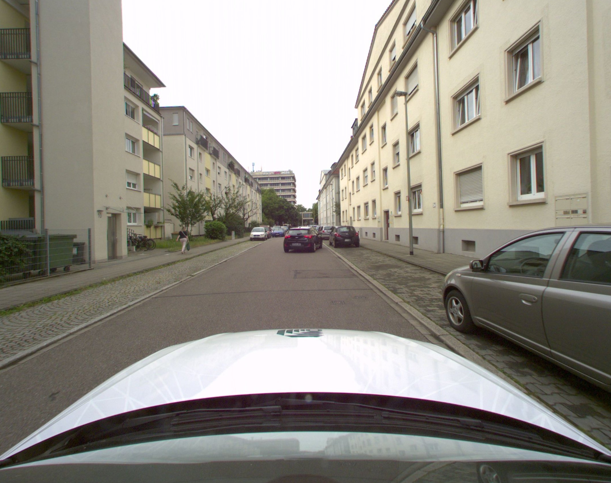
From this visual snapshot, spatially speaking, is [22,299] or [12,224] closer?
[22,299]

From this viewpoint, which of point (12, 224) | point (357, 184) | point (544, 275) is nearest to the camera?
point (544, 275)

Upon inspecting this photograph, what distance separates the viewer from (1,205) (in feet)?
38.0

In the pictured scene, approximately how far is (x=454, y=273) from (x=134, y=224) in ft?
78.2

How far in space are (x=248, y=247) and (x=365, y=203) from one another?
11974 millimetres

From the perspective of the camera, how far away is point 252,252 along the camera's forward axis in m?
16.7

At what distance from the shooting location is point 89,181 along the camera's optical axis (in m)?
11.6

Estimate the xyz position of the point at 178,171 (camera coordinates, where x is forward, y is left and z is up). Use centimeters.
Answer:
(3046, 1448, 786)

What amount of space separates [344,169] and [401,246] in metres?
24.1

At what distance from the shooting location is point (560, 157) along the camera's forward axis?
6.82 metres

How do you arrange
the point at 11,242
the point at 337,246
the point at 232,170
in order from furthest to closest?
the point at 232,170 > the point at 337,246 > the point at 11,242

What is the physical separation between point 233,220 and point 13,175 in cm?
2931

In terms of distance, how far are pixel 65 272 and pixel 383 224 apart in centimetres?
1842

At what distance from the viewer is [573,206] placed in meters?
6.61

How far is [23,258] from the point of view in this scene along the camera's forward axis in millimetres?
7742

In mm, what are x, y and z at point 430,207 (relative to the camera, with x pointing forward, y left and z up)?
(13102, -5818, 1576)

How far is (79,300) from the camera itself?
250 inches

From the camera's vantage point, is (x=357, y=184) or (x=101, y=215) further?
(x=357, y=184)

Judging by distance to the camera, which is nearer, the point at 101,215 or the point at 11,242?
the point at 11,242

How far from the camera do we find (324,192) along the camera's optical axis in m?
67.1

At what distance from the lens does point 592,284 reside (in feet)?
7.42

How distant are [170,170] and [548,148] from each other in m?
31.9

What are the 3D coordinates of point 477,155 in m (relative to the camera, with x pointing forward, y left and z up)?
(9.82, -6.05, 3.01)
